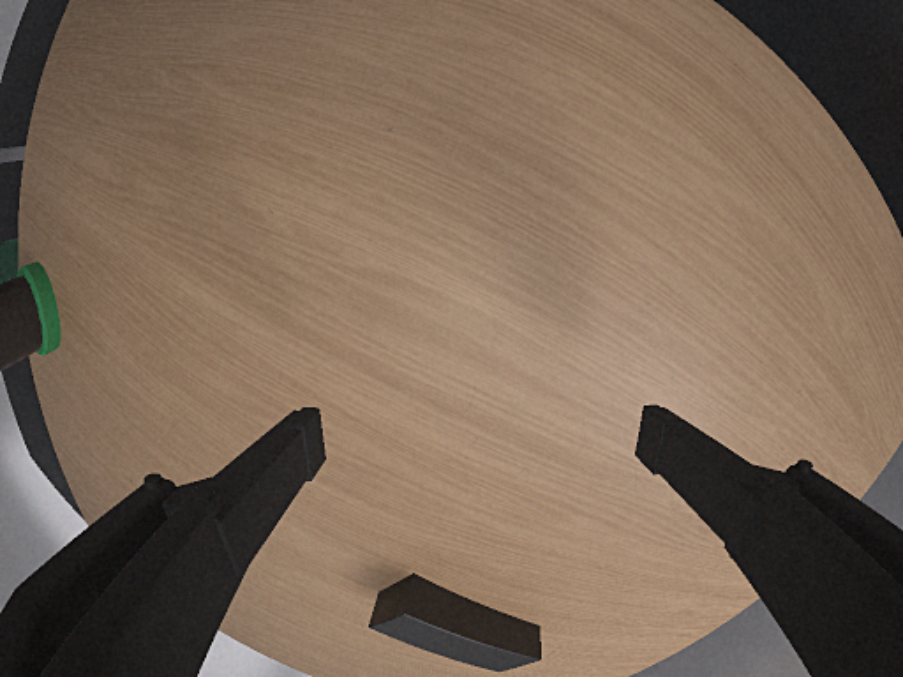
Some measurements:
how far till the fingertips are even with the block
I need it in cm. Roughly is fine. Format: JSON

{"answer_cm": 6}

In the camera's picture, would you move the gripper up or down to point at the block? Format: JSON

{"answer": "down"}

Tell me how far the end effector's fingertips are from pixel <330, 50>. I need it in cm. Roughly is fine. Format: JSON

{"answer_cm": 16}

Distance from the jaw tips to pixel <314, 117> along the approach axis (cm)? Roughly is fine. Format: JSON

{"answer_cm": 4}

